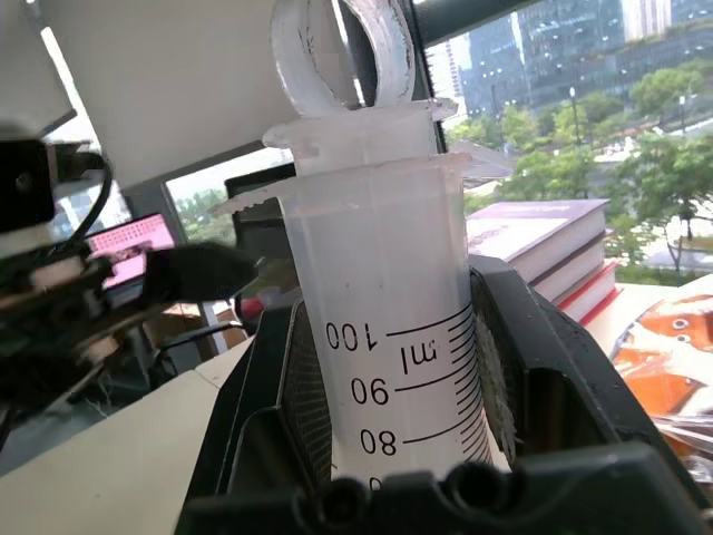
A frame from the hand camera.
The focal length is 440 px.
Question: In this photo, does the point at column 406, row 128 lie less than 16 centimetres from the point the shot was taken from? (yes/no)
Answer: Yes.

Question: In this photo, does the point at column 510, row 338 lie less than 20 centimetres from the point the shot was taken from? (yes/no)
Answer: Yes.

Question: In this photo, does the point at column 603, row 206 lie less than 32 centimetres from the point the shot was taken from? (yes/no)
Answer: No.

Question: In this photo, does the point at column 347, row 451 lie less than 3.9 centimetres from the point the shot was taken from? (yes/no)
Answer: No.

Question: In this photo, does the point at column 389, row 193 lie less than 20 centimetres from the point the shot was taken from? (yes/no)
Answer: Yes.

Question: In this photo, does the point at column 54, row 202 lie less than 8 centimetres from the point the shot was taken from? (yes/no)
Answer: No.

